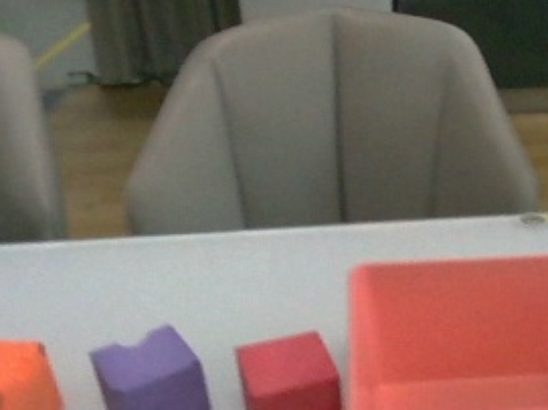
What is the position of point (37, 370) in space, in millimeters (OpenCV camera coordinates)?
(-165, 118, 591)

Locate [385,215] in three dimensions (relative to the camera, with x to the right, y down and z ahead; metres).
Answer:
(0.145, 0.013, 1.050)

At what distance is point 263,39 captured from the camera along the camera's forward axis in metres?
1.053

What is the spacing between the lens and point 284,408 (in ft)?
1.709

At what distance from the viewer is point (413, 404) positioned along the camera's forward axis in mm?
573

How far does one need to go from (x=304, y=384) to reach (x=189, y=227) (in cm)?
50.5

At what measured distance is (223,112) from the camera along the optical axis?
105.2cm

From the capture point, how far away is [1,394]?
1.807ft

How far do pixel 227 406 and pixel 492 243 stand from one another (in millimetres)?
339

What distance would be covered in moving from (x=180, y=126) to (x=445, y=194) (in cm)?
33.0

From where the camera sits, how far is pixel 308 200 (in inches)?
42.25

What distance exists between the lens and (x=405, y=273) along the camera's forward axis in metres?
0.562

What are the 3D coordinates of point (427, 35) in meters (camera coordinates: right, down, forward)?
(0.193, -0.211, 1.028)

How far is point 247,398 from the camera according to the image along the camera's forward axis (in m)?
0.546

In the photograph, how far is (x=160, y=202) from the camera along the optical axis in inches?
38.55

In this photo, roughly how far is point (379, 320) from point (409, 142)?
485 millimetres
